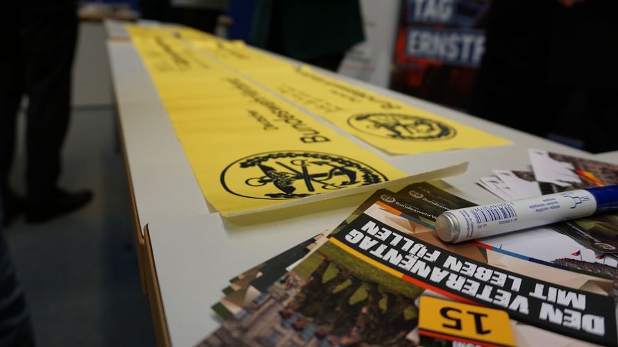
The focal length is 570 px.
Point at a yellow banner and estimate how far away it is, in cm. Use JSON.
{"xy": [346, 103], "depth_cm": 106.0}
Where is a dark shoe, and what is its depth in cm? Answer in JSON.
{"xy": [58, 206], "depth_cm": 185.9}
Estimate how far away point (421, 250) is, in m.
0.58
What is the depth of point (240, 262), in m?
0.57
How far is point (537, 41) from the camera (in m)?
1.46
